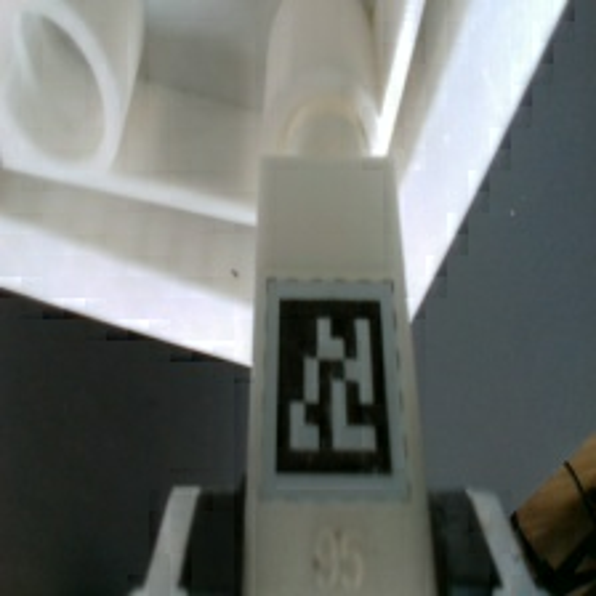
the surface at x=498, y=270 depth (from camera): 16.8cm
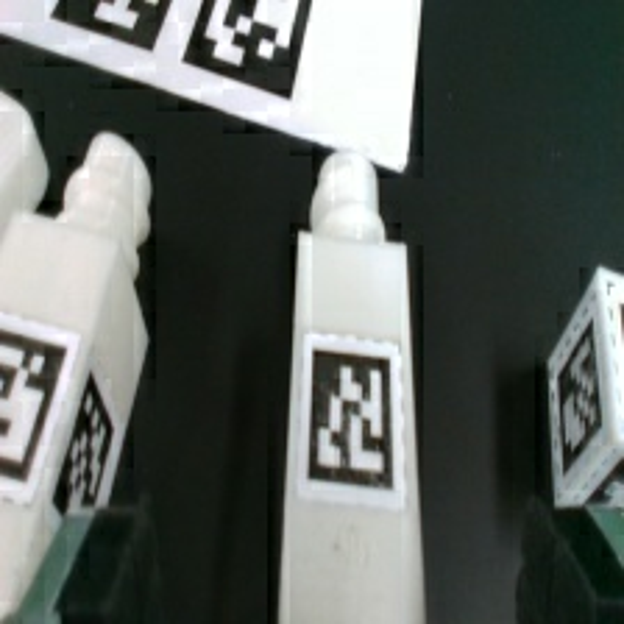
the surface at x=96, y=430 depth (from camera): 11.7cm
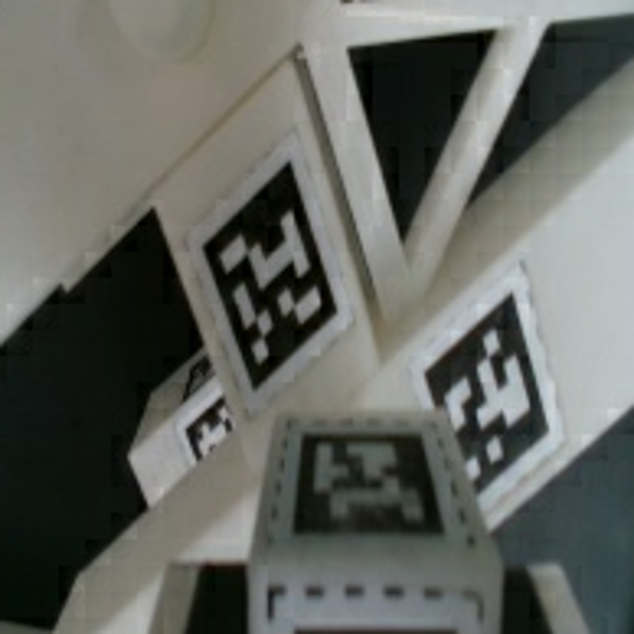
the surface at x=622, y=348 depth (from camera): 10.6cm
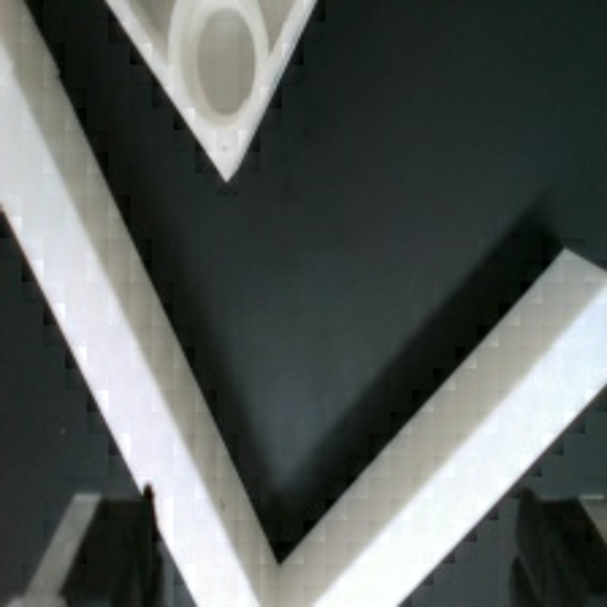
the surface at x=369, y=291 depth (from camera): 18.6cm
